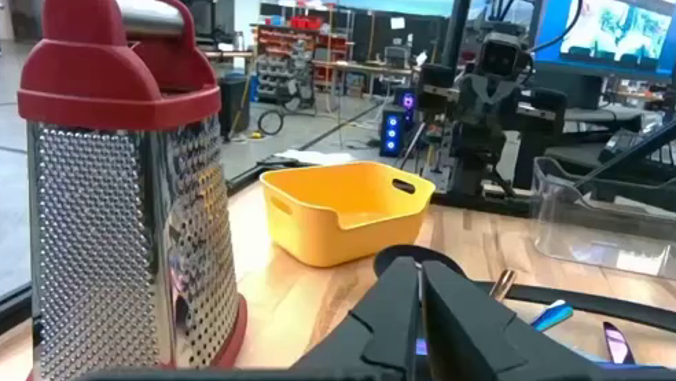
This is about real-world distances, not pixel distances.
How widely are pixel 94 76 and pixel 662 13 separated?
1173mm

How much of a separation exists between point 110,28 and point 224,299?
18.9cm

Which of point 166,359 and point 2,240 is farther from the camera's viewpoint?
point 2,240

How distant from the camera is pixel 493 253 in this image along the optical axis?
57.9 centimetres

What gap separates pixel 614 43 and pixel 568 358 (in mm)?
1156

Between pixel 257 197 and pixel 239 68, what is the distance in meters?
3.841

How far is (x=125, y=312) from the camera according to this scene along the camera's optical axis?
0.270 meters

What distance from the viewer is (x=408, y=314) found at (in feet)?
0.247

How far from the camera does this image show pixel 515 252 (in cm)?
58.7

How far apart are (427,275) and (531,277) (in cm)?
49.3

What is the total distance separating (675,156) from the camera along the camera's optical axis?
0.702 m

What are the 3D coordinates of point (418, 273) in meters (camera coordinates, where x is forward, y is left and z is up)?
(0.097, -0.018, -0.018)

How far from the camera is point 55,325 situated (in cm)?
27.3

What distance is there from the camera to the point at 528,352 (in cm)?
6.0

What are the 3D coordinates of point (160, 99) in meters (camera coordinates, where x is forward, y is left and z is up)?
(0.251, 0.096, 0.049)

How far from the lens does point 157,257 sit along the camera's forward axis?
0.263 meters

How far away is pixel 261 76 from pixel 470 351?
14.956 ft

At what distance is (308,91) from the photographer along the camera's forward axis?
4404 millimetres

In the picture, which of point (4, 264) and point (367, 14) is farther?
point (367, 14)

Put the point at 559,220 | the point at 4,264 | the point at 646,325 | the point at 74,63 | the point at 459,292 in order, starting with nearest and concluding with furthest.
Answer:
1. the point at 459,292
2. the point at 74,63
3. the point at 646,325
4. the point at 559,220
5. the point at 4,264

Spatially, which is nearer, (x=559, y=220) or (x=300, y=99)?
(x=559, y=220)

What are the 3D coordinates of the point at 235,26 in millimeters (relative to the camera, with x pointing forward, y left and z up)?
(4512, 997, 1611)

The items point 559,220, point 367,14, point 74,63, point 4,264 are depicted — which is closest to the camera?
point 74,63
